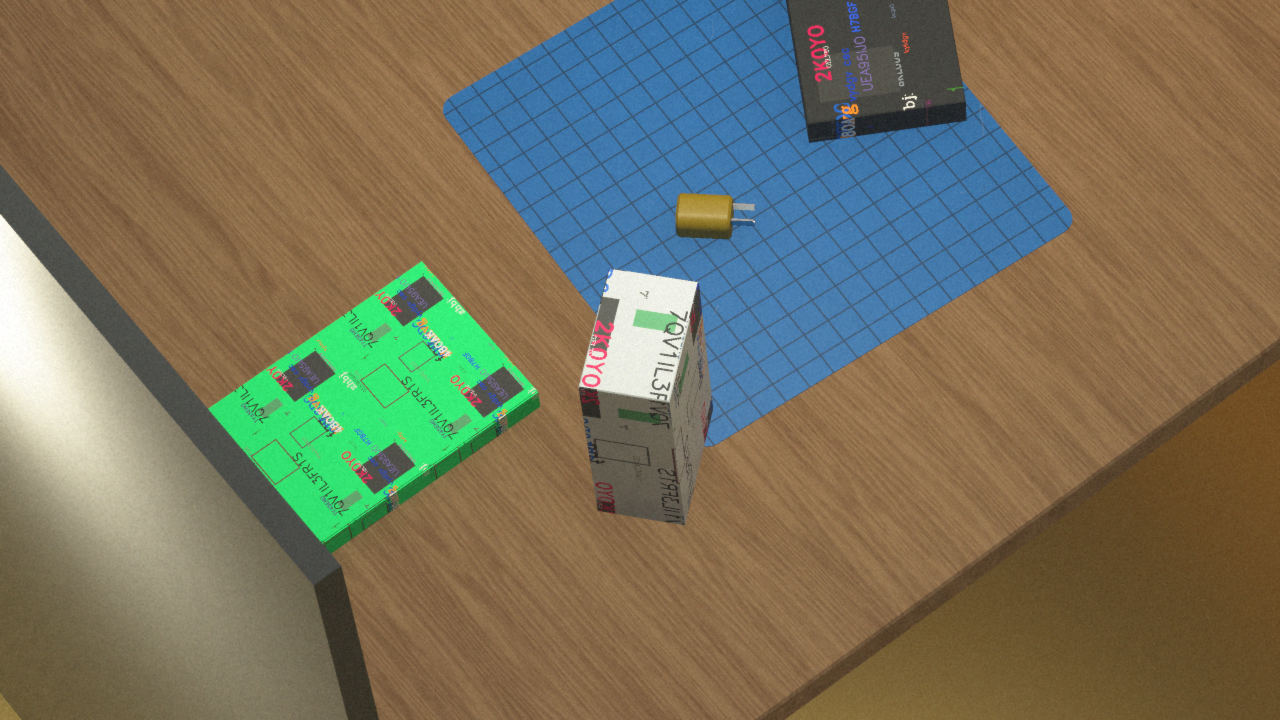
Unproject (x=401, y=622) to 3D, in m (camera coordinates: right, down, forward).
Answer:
(-0.165, 0.182, 3.925)

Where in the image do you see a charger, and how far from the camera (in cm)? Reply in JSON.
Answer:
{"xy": [708, 216], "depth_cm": 403.7}

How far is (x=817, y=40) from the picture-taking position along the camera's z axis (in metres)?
4.10

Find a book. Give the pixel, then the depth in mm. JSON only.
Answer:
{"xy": [376, 406], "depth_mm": 3985}

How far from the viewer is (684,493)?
3.92 meters

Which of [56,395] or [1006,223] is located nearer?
[56,395]

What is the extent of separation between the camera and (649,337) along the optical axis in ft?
12.52

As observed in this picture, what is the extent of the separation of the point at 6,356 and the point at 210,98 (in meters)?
0.51

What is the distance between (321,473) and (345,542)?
5.1 cm

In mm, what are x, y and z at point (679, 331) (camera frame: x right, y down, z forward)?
(27, -19, 3816)

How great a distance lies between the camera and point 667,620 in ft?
12.84

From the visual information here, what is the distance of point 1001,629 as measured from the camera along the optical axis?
461.9 cm

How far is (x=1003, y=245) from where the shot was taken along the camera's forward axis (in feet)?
13.25

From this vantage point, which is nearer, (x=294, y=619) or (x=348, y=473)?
(x=294, y=619)

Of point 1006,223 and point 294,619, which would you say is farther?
point 1006,223

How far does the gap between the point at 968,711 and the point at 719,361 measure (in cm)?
67.6

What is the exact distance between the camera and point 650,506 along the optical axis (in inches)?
154.80

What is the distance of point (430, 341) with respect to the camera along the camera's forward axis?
4.01 m

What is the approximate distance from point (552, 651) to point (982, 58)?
1.847 feet
